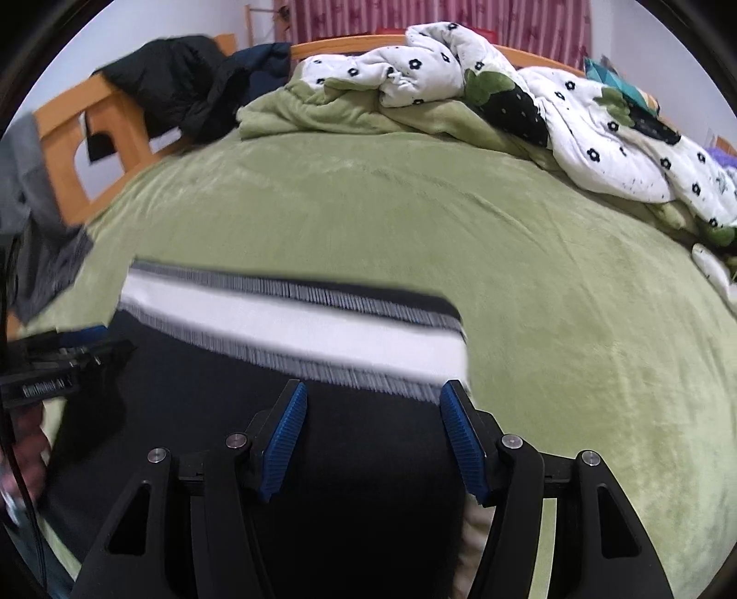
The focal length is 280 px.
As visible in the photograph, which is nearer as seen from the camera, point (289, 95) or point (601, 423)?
point (601, 423)

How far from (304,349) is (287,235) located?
0.629ft

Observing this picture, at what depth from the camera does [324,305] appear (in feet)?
0.461

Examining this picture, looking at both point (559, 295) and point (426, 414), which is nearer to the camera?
point (426, 414)

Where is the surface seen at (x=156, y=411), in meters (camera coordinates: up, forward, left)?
(-0.056, 0.120, 0.123)

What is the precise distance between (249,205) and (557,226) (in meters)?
0.404

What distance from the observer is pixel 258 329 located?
143mm

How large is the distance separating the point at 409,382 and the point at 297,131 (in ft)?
2.183

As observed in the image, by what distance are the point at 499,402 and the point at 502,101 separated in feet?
1.703

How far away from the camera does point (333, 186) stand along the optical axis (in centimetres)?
35.2

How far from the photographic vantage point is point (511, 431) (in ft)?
0.509

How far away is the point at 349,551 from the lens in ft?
0.251

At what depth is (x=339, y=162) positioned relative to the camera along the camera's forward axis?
0.409 meters

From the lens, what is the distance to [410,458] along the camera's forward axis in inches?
3.82

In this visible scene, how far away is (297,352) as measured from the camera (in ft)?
0.435

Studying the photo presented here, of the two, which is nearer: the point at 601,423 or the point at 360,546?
the point at 360,546

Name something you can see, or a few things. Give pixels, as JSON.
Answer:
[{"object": "black padded jacket", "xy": [184, 83]}]

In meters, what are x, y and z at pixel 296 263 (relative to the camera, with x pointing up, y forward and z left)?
(0.047, 0.256, 0.072)
